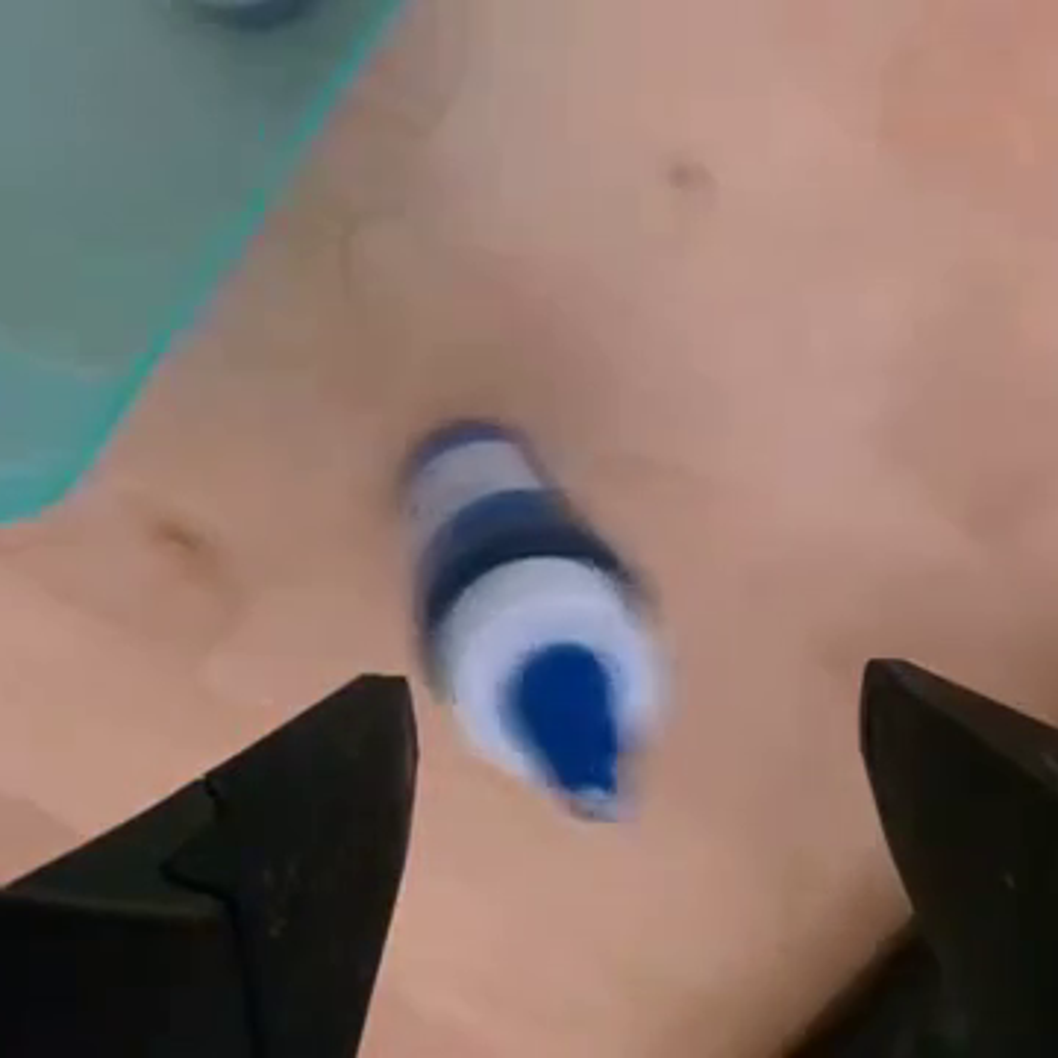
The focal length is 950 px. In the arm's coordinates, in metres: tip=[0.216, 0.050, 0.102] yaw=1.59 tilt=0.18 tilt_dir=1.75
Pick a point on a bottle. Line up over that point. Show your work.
Bottle: at (542, 662)
Where the gripper would land: (608, 632)
Offset right in the picture ≈ -0.008 m
Offset up in the picture ≈ -0.004 m
Picture right, in the arm's axes = (cos(yaw), sin(yaw)) = (cos(1.59), sin(1.59)) = (-0.019, 1.000)
Picture up, in the arm's axes = (-sin(yaw), cos(yaw)) = (-1.000, -0.019)
Move = offset right * picture right + offset up * picture up = -0.008 * (-0.019, 1.000) + (-0.004) * (-1.000, -0.019) = (0.004, -0.008) m
Goal = tip + move = (0.216, 0.050) + (0.004, -0.008) = (0.220, 0.042) m
Distance to move = sqrt(0.004^2 + (-0.008)^2) = 0.009 m
Lined up already (within 0.02 m)? 0.009 < 0.02, so yes
